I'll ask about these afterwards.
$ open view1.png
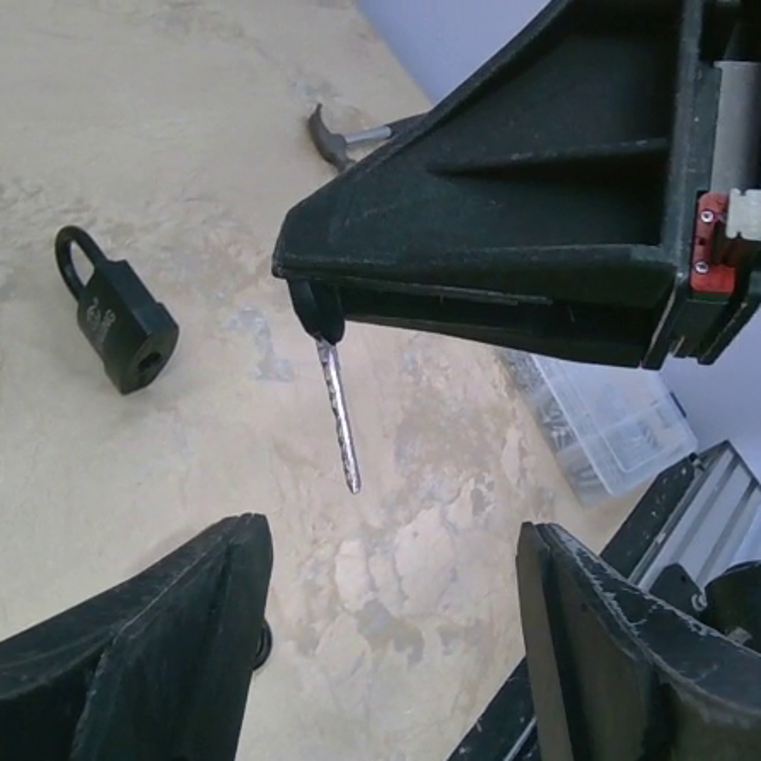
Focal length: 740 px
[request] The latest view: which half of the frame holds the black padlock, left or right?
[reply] left
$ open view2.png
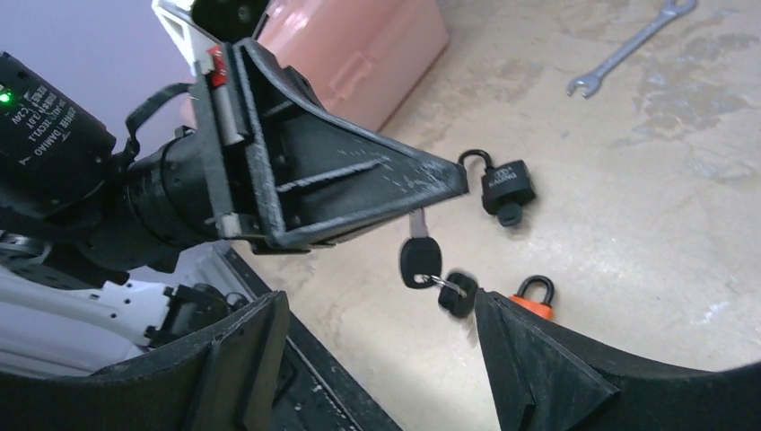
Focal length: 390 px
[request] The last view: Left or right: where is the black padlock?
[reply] right
